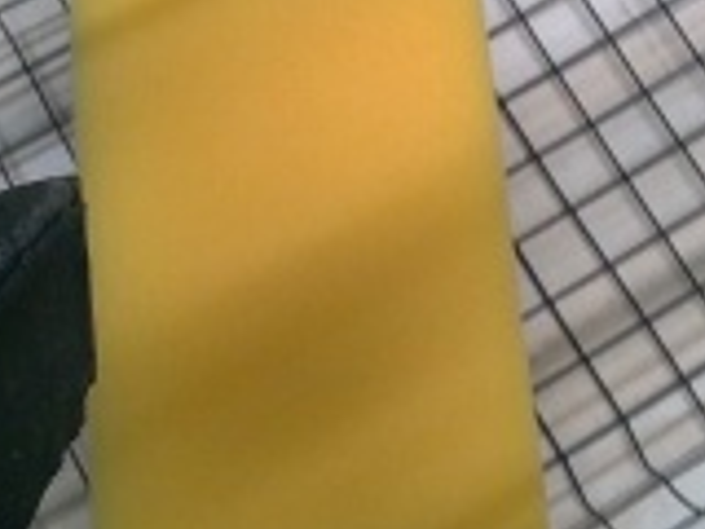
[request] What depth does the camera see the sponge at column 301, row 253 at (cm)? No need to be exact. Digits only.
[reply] 15
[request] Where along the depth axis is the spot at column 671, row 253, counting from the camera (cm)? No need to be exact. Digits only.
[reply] 19
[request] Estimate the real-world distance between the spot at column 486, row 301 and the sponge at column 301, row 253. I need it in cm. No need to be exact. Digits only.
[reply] 3
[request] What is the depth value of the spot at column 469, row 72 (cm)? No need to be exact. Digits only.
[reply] 16
